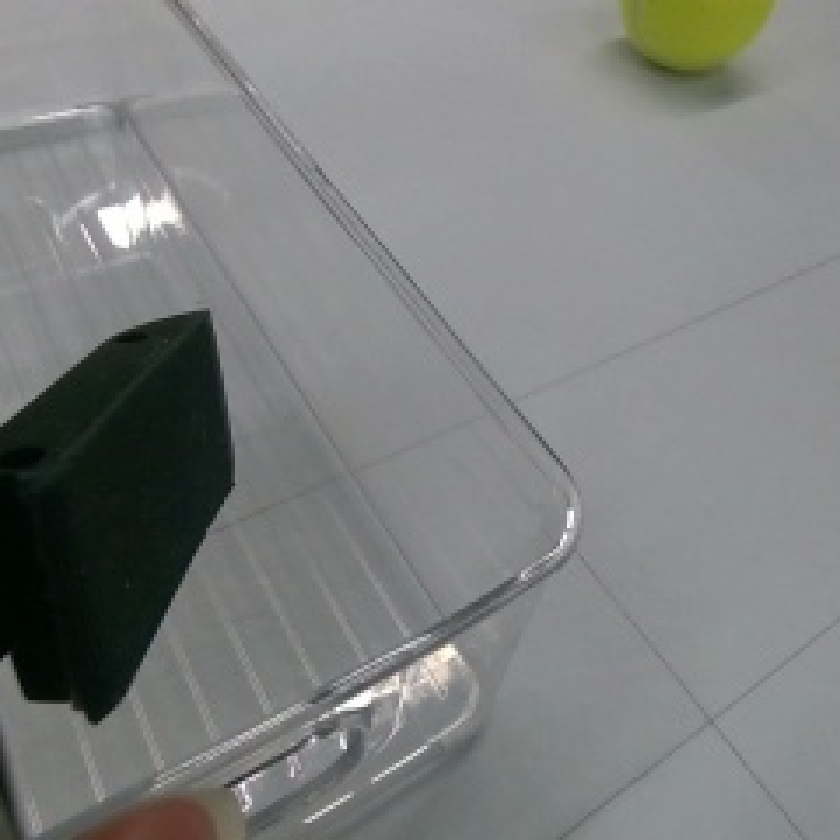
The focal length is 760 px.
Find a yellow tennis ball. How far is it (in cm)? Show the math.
Pixel: (684, 43)
Endpoints: (631, 36), (754, 36)
Apparent size = 754 - 631 = 123 px
Physical size: about 5.1 cm
Distance = focal length * physical size / apparent size = 760 * 5.1 / 123 = 31.5 cm
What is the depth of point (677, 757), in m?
0.15
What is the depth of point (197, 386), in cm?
9.1
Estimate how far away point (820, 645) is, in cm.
16.9
